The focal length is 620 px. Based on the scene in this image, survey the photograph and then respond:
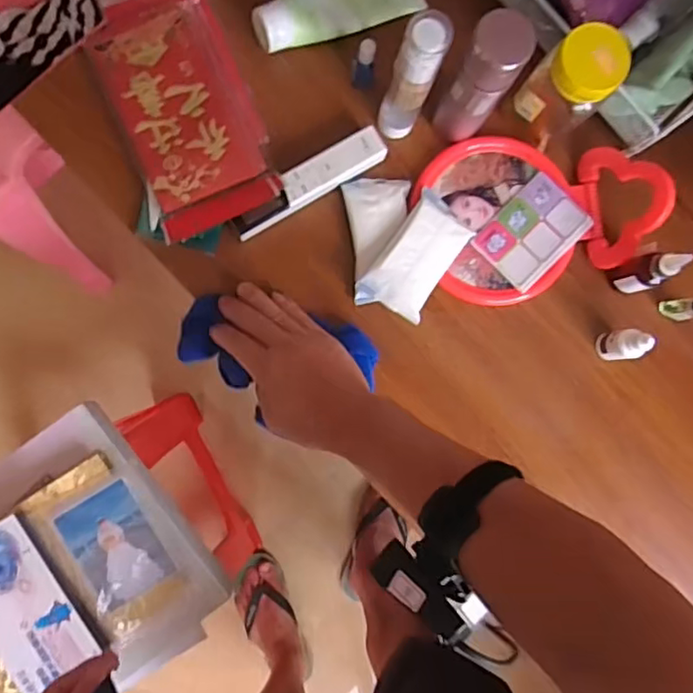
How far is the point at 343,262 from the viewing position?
0.56m

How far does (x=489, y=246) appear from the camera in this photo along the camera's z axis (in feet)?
1.84

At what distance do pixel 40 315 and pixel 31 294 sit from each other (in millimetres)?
43

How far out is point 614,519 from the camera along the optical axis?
57.5 centimetres

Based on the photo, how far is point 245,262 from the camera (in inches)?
21.54

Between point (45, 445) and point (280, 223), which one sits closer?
point (280, 223)

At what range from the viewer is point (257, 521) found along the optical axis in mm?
1245

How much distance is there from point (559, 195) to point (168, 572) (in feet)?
1.91

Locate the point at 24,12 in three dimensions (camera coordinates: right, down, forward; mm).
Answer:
(-476, -494, 919)

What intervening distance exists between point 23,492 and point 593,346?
64.7cm

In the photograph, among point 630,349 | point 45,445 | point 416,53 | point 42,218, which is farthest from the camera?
point 42,218

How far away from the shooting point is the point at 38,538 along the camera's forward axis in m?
0.69

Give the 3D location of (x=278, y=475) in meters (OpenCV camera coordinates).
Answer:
(-0.131, 0.250, 1.207)

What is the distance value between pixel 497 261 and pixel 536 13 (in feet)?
0.71

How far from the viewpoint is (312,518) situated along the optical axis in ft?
3.91

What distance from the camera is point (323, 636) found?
1.20 metres

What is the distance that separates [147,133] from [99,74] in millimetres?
65

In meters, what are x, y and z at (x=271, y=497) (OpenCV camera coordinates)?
(-0.147, 0.299, 1.228)

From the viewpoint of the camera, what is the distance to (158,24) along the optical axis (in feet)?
1.78

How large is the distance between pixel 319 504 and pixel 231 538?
0.17m

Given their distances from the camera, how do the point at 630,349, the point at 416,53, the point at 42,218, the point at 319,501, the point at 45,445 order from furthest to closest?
the point at 319,501 → the point at 42,218 → the point at 45,445 → the point at 630,349 → the point at 416,53

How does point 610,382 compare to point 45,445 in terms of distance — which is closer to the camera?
point 610,382
